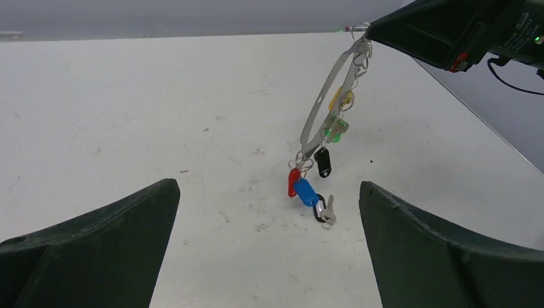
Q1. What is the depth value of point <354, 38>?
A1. 86.5 centimetres.

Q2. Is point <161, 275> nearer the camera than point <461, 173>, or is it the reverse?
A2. Point <161, 275>.

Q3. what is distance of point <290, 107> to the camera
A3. 60.2 centimetres.

